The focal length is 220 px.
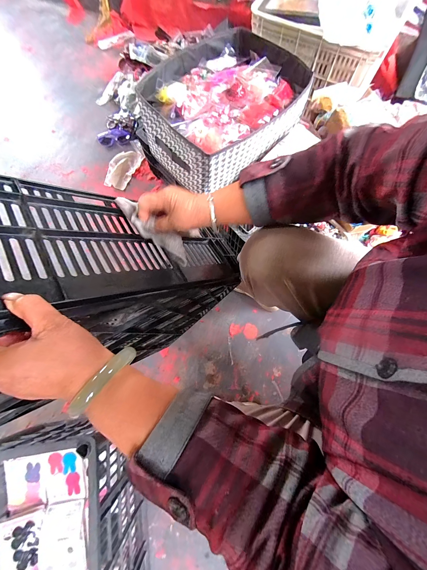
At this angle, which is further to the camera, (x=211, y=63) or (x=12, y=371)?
(x=211, y=63)

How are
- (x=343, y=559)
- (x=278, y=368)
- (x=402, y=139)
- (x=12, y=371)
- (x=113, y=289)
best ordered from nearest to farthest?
(x=343, y=559)
(x=12, y=371)
(x=402, y=139)
(x=113, y=289)
(x=278, y=368)

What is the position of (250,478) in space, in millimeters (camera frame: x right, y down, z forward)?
(30, 158, 183)

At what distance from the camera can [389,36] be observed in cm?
88.6

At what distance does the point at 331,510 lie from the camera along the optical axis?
0.17 m

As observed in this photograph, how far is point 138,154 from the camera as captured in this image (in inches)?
39.68

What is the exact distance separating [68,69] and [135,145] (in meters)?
0.81

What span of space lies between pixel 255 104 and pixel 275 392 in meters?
0.84

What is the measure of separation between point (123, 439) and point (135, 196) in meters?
0.93

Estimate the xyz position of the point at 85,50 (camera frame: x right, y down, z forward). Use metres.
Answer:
(-0.737, -1.351, 1.283)

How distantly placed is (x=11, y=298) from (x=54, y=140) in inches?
49.68

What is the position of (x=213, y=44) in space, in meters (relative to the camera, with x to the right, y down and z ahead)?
(-0.001, -0.730, 0.678)

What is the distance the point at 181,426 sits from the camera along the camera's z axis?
0.19 meters

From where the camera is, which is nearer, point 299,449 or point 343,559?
point 343,559

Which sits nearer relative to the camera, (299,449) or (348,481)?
(348,481)

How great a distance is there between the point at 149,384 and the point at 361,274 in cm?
24.6

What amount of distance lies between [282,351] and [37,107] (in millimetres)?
1699

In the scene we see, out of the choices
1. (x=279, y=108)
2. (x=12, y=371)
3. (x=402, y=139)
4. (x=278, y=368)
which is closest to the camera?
(x=12, y=371)

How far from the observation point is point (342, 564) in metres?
0.14

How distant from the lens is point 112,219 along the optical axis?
37.6 cm

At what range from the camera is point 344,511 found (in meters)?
0.17

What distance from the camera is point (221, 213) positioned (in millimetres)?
337

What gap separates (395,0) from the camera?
2.590ft
